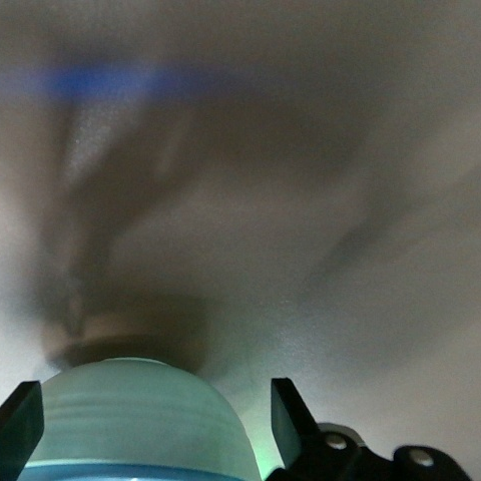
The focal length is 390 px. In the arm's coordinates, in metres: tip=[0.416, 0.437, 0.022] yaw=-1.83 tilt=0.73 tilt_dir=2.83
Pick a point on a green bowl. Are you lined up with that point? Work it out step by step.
Green bowl: pixel (131, 422)
Going straight down, the gripper lands at: (158, 383)
Gap right in the image ≈ -0.009 m
Gap up in the image ≈ 0.003 m
Image right, in the arm's axes = (cos(yaw), sin(yaw)) = (cos(-1.83), sin(-1.83)) = (-0.256, -0.967)
Image up, in the arm's axes = (-sin(yaw), cos(yaw)) = (0.967, -0.256)
Move = gap right × image right + gap up × image up = -0.009 × (-0.256, -0.967) + 0.003 × (0.967, -0.256) = (0.005, 0.008) m
Target = tip + move = (0.416, 0.437) + (0.005, 0.008) = (0.421, 0.445) m
Length of the move = √(0.005² + 0.008²) = 0.009 m
Lined up (within 0.02 m)? 0.009 < 0.02, so yes
